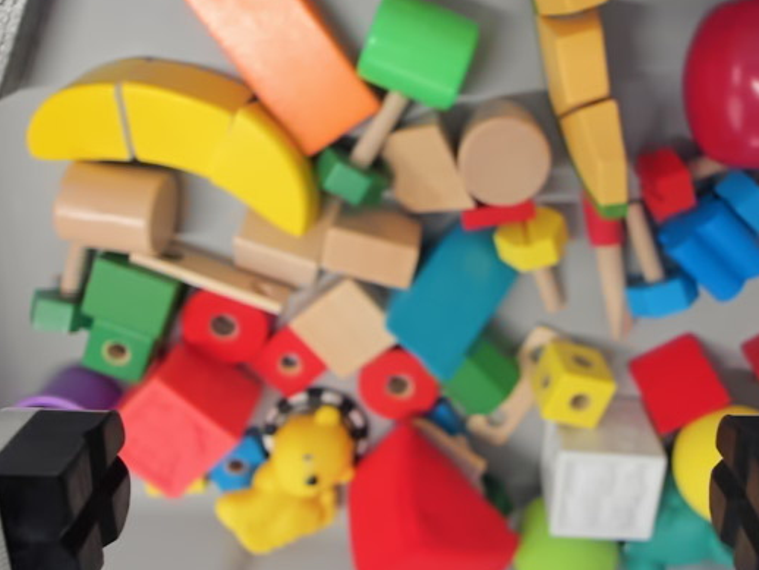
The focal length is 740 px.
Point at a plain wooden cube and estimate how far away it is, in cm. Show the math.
Pixel: (340, 324)
Edges: (318, 296), (367, 361)
Apparent size = √((367 - 318)² + (361 - 296)²) = 81 px
Real size ≈ 4.6 cm
Depth = focal length · real size / apparent size = 740 · 4.6 / 81 = 42.0 cm
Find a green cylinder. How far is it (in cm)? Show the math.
Pixel: (418, 47)
Edges: (369, 31), (468, 69)
Apparent size = √((468 - 369)² + (69 - 31)²) = 106 px
Real size ≈ 4.5 cm
Depth = focal length · real size / apparent size = 740 · 4.5 / 106 = 31.4 cm
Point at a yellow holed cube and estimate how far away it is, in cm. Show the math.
Pixel: (573, 384)
Edges: (560, 424), (587, 345)
Apparent size = √((587 - 560)² + (424 - 345)²) = 83 px
Real size ≈ 4.6 cm
Depth = focal length · real size / apparent size = 740 · 4.6 / 83 = 41.0 cm
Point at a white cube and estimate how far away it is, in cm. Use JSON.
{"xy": [605, 478], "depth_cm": 39.3}
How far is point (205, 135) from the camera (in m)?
0.345
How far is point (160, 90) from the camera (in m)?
0.334
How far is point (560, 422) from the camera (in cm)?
40.9
